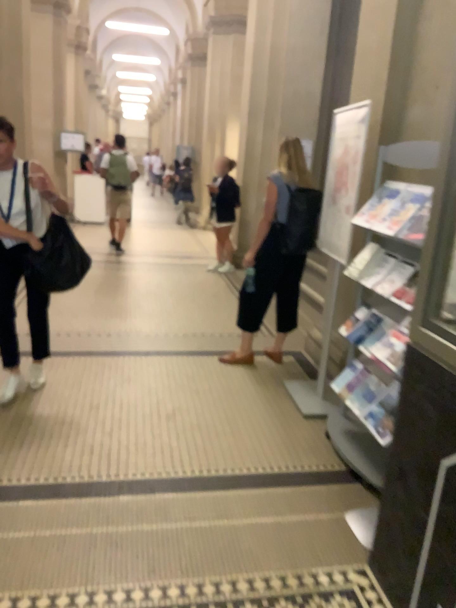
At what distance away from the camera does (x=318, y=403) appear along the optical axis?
319 cm

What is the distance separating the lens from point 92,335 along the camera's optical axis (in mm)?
4250

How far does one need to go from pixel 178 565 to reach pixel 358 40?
11.1 feet

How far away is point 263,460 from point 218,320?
233 centimetres

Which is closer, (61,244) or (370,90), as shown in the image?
(61,244)

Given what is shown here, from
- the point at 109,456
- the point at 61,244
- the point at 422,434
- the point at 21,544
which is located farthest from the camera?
the point at 61,244

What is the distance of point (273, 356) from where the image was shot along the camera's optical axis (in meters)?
3.97

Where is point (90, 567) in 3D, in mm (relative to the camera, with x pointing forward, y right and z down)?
(1873, -498, 984)

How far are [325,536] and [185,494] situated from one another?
0.63 meters

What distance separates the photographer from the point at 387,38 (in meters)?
3.19

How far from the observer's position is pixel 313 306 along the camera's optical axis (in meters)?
4.66

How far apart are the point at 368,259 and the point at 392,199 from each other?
0.31 meters

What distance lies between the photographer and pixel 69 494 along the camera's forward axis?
2240 millimetres

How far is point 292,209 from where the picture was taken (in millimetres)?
3578

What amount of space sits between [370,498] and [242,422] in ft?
2.85

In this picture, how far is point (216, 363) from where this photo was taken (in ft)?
12.6

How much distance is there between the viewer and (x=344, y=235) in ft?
9.50

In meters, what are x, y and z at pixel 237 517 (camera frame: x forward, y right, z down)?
(2.18, 0.04, 0.93)

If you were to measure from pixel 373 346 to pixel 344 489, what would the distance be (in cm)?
71

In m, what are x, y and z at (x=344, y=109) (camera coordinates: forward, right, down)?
(2.99, 0.68, -1.09)

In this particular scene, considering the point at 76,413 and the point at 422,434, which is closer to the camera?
the point at 422,434

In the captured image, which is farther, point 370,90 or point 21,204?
point 370,90

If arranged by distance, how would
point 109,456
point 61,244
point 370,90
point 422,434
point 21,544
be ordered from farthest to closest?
point 370,90 → point 61,244 → point 109,456 → point 21,544 → point 422,434
